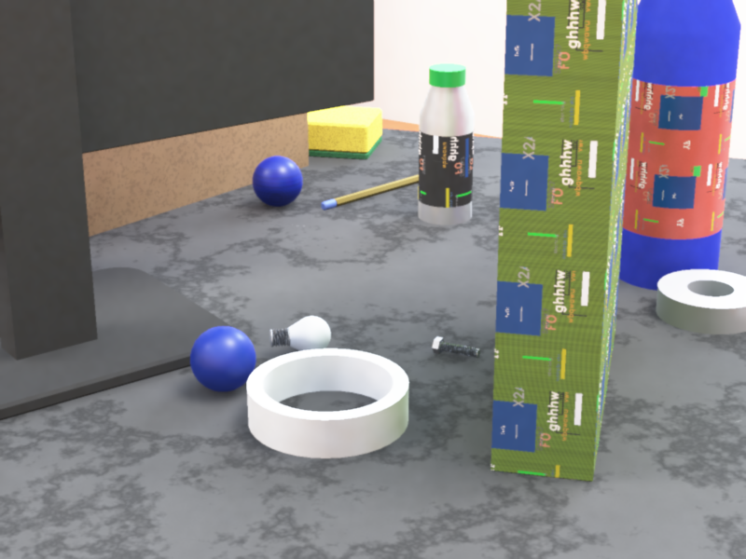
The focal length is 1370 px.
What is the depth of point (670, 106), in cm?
93.8
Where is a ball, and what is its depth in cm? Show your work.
Position in the image: (277, 181)
Edges: (259, 163), (295, 199)
Apparent span = sqrt((295 - 259)^2 + (199 - 163)^2) = 51 px
Real span ≈ 4.2 cm
Distance = focal length * real span / apparent span = 1370 * 4.2 / 51 = 112.8 cm
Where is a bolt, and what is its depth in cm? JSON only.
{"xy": [453, 348], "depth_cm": 88.1}
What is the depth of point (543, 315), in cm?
70.5
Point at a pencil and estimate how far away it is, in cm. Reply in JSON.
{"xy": [369, 193], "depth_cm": 118.6}
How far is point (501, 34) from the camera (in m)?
3.788
